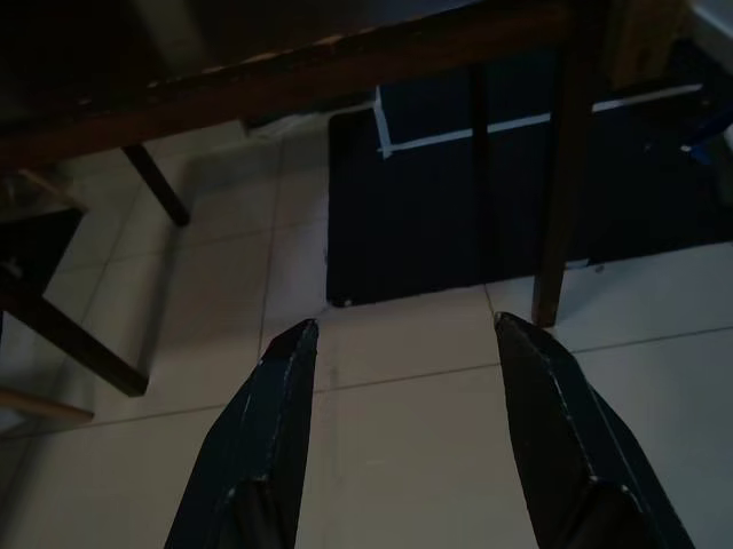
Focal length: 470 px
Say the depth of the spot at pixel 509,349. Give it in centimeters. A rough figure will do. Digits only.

10

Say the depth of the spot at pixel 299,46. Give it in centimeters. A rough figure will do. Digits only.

49

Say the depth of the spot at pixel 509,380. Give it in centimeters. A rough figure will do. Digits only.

10

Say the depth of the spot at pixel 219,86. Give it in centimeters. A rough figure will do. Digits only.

50

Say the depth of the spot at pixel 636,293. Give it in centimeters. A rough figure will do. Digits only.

94

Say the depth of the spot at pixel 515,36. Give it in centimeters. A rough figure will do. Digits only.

49

